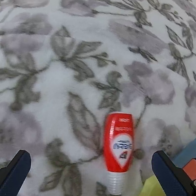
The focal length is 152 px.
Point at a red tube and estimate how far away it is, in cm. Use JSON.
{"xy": [118, 149], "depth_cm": 12.2}
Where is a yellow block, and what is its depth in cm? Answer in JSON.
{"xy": [150, 191], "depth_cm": 12.6}
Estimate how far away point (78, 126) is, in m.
0.139
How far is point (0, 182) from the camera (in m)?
0.067
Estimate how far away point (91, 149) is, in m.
0.137
